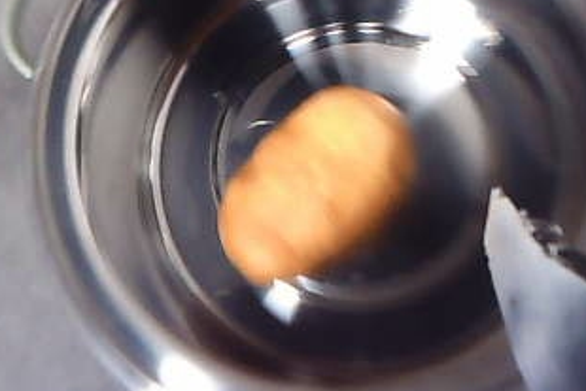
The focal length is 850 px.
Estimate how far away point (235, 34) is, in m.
0.417
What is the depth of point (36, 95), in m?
0.340
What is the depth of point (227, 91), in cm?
42.8
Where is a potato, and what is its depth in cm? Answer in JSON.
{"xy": [324, 182], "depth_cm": 33.7}
